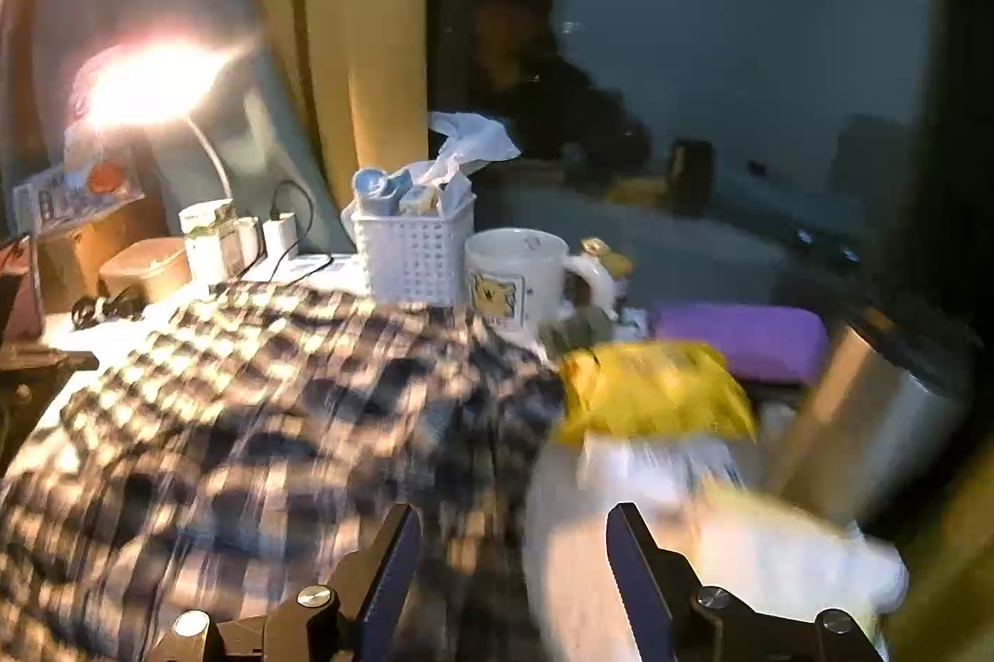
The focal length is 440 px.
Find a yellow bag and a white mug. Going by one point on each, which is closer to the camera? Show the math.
Yellow bag: pixel (623, 389), depth ≈ 26.8 cm
White mug: pixel (516, 270), depth ≈ 36.8 cm
Compare the depths: 26.8 < 36.8
Closer to the camera: yellow bag
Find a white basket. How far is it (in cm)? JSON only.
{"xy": [413, 257], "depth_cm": 37.3}
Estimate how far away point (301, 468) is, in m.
0.241
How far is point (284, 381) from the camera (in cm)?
31.2
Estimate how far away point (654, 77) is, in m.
0.377
